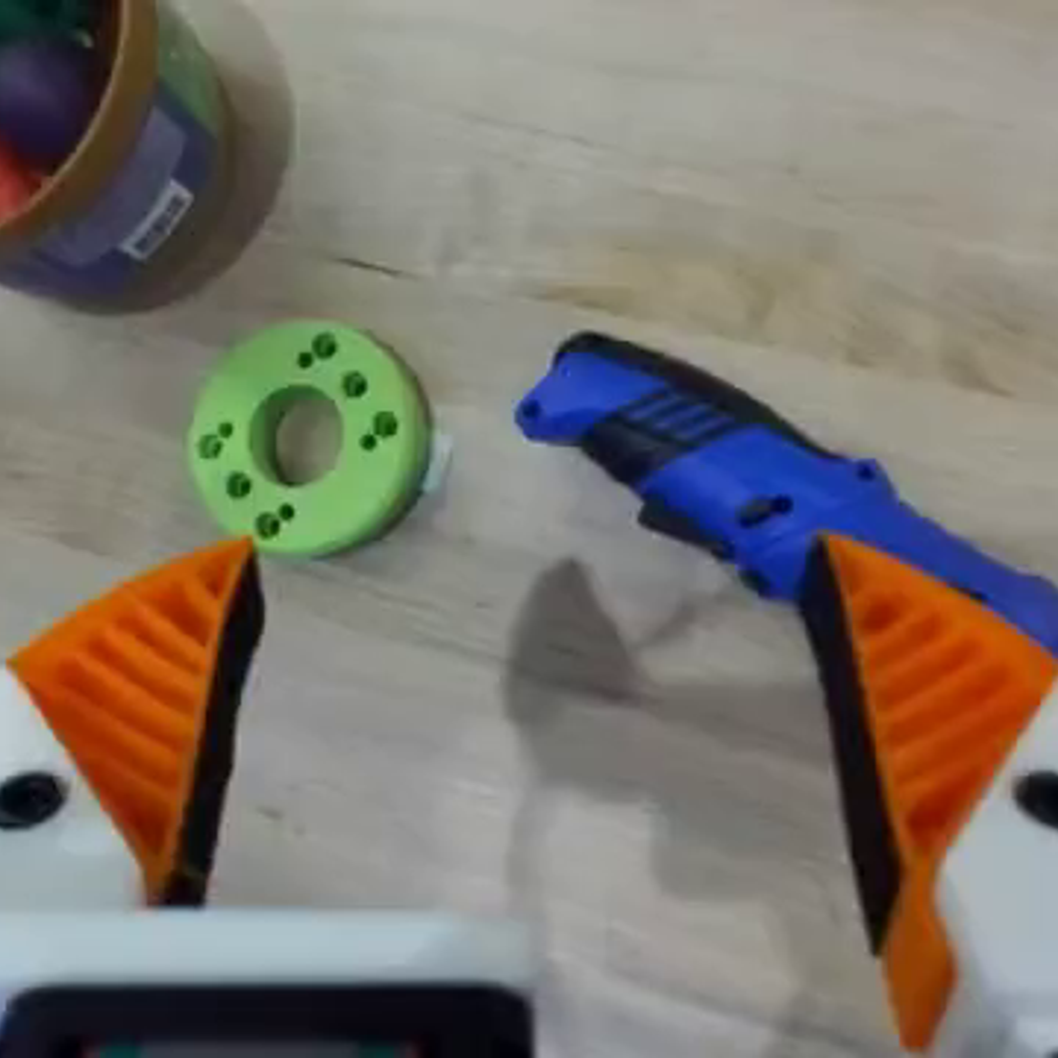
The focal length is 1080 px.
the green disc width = 3.6 inches
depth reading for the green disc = 15.8 inches
